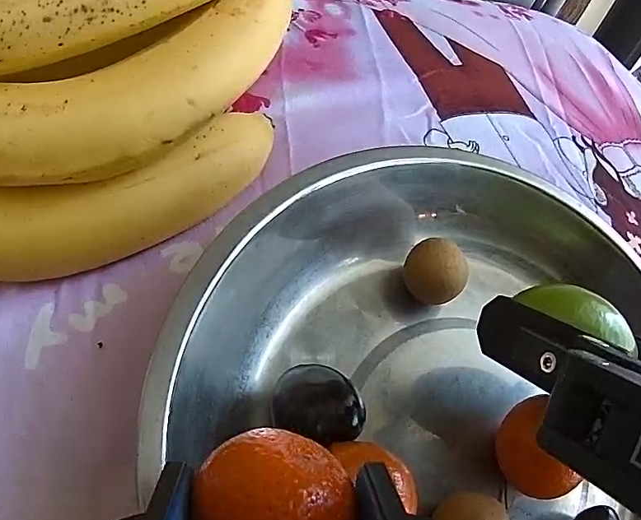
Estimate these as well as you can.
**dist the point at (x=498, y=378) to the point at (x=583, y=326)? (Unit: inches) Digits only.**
2.3

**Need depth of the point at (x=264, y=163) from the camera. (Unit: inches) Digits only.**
8.7

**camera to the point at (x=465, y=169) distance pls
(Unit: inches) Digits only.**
8.0

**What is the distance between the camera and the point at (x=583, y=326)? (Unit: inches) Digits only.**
5.6

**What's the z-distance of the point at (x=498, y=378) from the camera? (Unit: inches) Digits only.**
7.6

